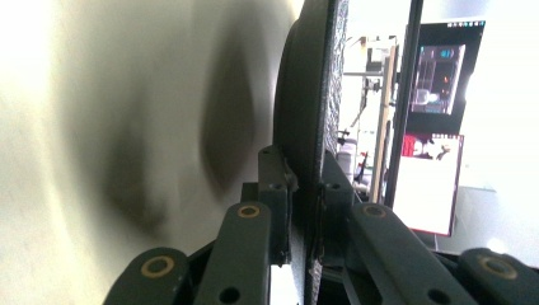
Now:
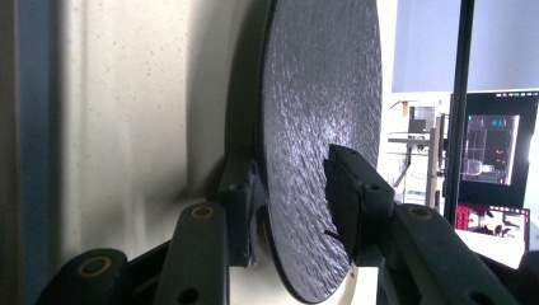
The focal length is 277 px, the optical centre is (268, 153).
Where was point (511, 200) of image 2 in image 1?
[450, 127]
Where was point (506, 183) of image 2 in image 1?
[448, 112]
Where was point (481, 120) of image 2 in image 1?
[431, 51]
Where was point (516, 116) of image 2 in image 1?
[463, 46]
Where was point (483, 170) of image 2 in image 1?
[429, 100]
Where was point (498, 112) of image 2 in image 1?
[448, 43]
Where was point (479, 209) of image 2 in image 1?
[423, 137]
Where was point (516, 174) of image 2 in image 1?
[457, 104]
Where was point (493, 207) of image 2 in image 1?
[435, 135]
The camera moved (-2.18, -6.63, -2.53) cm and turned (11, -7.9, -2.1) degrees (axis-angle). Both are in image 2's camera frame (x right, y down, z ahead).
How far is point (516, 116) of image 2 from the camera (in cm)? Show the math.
Same point in image 1: (463, 46)
Lens distortion: small
Without the rotation = (463, 46) rotated by (-11, 7.9, 2.1) degrees = (517, 103)
Parallax in y = 103 - 116 = -13 px
Pixels from centre = 103 - 153 = -50 px
Depth = (focal length × move down - pixels from centre × move ahead) / parallax = (277 × (-6.63) - (-50) × (-2.53)) / (-13) = (-1836.51 - 126.5) / (-13) = -1963.01 / (-13) = 151.0 cm
